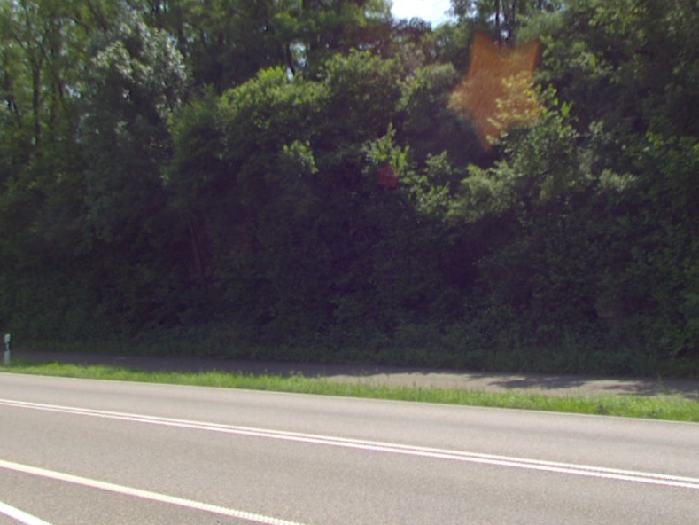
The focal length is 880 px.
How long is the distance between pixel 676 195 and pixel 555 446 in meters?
12.6

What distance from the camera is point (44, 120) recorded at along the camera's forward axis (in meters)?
48.7

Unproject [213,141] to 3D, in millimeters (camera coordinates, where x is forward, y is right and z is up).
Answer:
(28119, -4256, 3692)

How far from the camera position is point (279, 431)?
10.8 meters

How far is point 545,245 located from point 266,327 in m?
12.3

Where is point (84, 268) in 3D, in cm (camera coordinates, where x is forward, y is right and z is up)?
(3804, -1131, -26)

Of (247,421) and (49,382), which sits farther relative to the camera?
(49,382)

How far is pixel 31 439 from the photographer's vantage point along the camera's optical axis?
34.5 feet

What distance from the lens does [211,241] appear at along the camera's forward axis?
31.0m

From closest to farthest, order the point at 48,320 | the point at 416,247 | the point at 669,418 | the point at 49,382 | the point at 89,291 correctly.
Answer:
the point at 669,418
the point at 49,382
the point at 416,247
the point at 89,291
the point at 48,320

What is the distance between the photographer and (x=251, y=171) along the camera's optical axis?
26.9 m

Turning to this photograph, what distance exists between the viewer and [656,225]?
22.1m

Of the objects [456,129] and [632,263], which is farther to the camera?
[456,129]

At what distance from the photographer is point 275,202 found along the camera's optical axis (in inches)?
1092

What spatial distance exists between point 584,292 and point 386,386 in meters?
6.12

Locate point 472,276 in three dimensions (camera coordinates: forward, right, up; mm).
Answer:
(25979, 3635, -390)

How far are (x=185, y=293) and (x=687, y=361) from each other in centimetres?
1944

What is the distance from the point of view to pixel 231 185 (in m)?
29.6

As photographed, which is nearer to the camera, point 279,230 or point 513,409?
point 513,409

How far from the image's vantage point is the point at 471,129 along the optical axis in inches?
1046

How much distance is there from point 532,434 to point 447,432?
102 cm

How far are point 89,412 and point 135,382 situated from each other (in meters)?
6.38

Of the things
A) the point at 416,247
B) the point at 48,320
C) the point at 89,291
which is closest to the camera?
the point at 416,247
